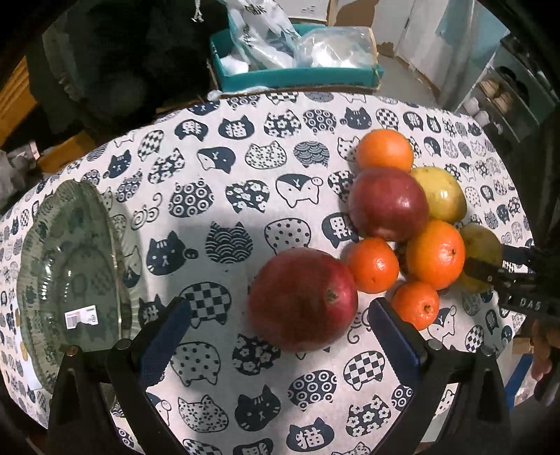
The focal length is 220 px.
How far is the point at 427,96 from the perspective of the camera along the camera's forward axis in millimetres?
932

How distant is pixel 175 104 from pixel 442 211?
2.478ft

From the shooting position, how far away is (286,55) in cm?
32.5

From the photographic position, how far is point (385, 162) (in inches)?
6.71

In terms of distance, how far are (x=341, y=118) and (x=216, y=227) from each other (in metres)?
0.19

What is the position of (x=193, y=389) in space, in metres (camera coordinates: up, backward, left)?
(-0.115, -0.122, 0.064)

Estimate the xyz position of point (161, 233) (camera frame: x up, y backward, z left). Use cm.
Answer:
(0.2, -15.9, 9.6)

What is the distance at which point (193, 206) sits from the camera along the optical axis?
16.6 cm

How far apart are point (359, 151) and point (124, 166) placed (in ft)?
0.84

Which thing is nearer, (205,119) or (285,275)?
(285,275)

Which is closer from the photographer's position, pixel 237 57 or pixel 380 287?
pixel 380 287

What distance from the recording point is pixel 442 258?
0.469 ft

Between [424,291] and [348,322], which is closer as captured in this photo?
[348,322]

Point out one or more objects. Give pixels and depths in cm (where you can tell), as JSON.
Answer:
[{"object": "teal box", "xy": [298, 74], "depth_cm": 30.1}, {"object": "big red apple", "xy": [303, 298], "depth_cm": 11.0}, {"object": "clear glass plate", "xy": [70, 280]}]

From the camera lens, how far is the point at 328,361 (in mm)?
151

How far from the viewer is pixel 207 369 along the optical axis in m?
0.13

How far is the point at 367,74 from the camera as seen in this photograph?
325mm

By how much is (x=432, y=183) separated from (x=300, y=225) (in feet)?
0.45
